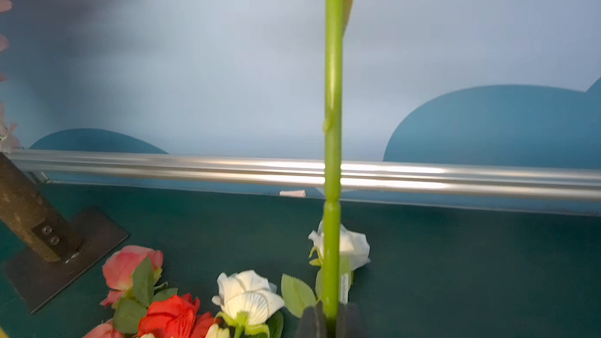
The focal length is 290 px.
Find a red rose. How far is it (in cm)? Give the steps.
Pixel: (171, 320)
Endpoints: (147, 310), (209, 326)
Apparent size = √((209 - 147)² + (326 - 310)²) = 64 px
True size ≈ 7.3 cm
Distance from the camera = focal length · true size / apparent size = 290 · 7.3 / 64 = 33.1 cm
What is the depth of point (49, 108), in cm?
56.2
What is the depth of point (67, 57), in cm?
48.4
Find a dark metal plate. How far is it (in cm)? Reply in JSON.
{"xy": [38, 278], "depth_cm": 47.0}
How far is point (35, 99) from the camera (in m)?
0.555
